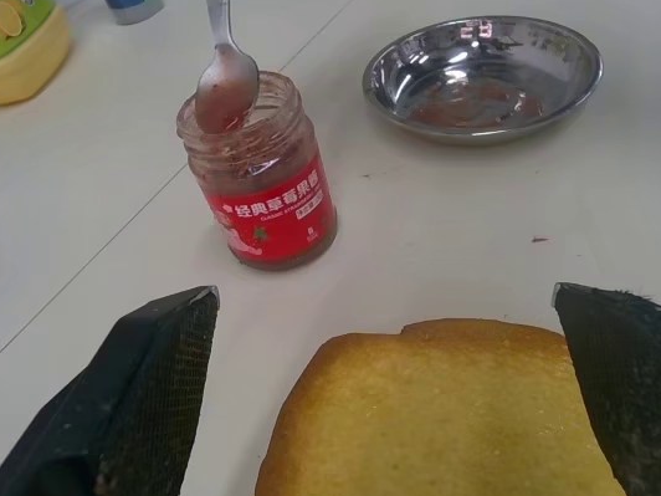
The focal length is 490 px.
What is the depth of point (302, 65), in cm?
40.8
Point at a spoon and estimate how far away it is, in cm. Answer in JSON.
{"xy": [224, 61], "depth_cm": 19.6}
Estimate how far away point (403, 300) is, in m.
0.227
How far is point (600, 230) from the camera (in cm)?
23.2
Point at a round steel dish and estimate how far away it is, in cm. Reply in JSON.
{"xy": [483, 73], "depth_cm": 32.8}
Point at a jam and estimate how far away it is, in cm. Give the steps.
Position in the image: (260, 173)
Edge pixels: (205, 196), (320, 155)
Apparent span = √((320 - 205)² + (196 - 155)²) = 122 px
True span ≈ 5.5 cm
Depth = focal length · true span / apparent span = 490 · 5.5 / 122 = 22.1 cm
